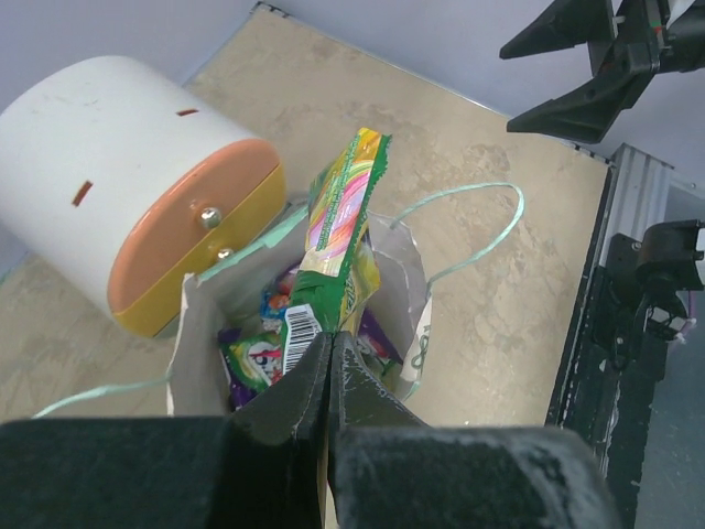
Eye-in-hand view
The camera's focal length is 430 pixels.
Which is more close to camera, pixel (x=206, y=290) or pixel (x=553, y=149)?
pixel (x=206, y=290)
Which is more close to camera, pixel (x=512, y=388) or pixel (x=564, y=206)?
pixel (x=512, y=388)
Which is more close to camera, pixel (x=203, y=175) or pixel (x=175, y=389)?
pixel (x=175, y=389)
